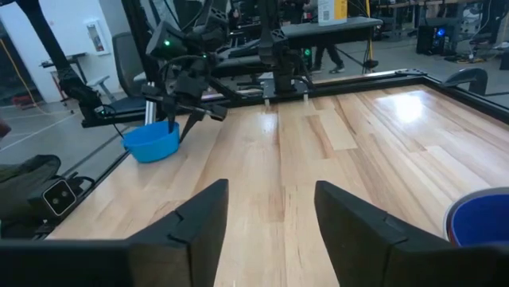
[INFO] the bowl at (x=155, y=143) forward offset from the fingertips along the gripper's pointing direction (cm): 37
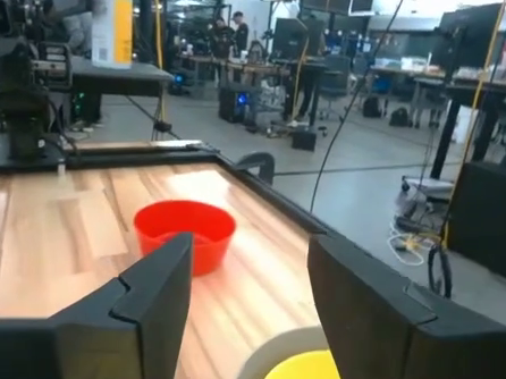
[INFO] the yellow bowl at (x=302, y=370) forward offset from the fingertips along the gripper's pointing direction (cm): 10
